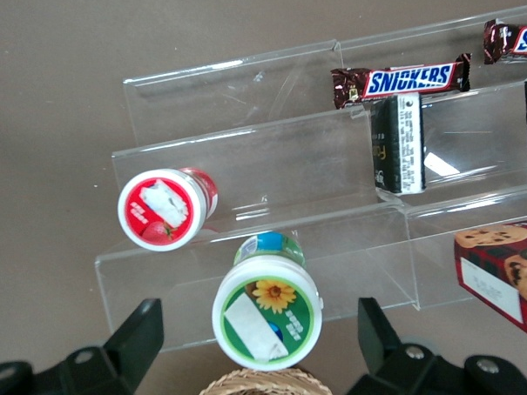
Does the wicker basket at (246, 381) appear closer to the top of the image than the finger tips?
no
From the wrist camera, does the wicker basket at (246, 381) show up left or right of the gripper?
left
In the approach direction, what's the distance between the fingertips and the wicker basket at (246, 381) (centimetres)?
18.8
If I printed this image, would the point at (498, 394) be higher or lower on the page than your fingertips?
lower
